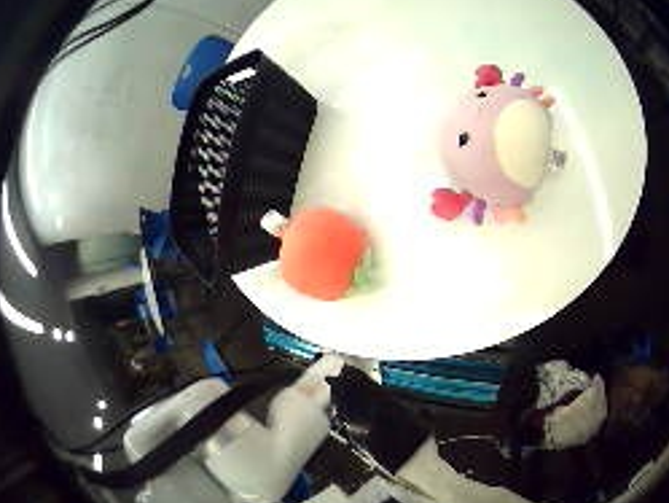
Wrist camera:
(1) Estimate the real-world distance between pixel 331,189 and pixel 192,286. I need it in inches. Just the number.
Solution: 131.4
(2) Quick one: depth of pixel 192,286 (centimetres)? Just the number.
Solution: 276.8
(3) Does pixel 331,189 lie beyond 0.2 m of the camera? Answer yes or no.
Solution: yes
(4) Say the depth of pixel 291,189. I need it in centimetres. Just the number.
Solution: 34.5
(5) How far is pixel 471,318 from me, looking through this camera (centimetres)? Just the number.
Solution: 21.3
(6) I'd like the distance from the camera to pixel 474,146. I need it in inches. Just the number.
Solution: 5.1
